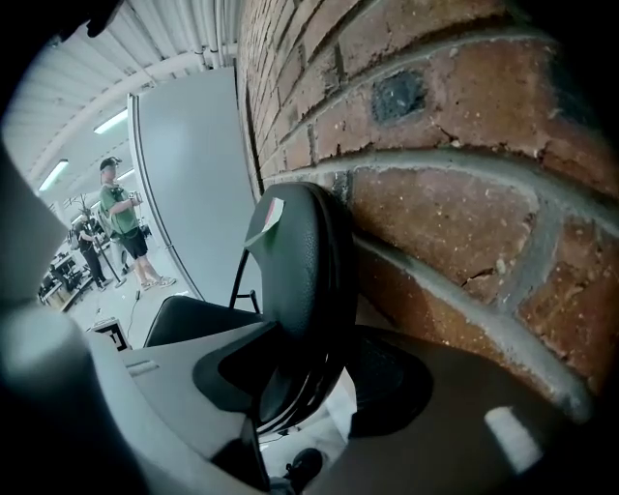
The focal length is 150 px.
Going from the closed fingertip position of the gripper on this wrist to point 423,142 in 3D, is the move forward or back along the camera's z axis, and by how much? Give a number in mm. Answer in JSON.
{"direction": "back", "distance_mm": 56}

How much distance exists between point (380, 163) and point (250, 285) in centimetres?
94.5

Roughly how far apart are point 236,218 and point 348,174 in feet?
2.36

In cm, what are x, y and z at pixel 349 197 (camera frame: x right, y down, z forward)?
(3.2, -4.4, 11.2)

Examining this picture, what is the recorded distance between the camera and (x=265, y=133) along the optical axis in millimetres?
349

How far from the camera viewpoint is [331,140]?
109 millimetres

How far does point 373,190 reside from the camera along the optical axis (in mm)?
85

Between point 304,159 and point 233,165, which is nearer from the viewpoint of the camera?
point 304,159

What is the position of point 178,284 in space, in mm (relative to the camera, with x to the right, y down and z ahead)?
(-1491, 374, 1306)

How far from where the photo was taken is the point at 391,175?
72 mm

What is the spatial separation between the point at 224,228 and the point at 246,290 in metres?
0.42

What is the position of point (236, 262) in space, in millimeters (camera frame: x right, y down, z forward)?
(-420, 62, 784)

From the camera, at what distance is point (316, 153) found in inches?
5.46

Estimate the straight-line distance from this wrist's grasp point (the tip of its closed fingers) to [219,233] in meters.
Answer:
0.75

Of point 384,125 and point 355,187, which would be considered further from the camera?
point 355,187

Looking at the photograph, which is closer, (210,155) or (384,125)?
(384,125)

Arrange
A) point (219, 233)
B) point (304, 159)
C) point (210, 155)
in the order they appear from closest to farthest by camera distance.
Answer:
point (304, 159) < point (210, 155) < point (219, 233)

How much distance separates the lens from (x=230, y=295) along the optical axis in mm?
848

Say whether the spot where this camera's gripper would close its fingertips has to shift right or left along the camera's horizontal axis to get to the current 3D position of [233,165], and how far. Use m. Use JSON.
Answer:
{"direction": "left", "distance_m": 0.350}

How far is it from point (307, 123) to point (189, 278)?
940 millimetres

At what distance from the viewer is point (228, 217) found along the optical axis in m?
0.67

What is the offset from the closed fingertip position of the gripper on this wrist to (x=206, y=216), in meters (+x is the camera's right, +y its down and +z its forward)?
(-0.501, -0.229, 0.514)

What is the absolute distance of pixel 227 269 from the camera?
77.7 centimetres

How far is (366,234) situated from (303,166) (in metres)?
0.14

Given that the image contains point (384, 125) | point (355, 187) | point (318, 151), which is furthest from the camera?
point (318, 151)

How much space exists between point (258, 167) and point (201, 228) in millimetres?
425

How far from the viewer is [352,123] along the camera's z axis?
8.0 centimetres
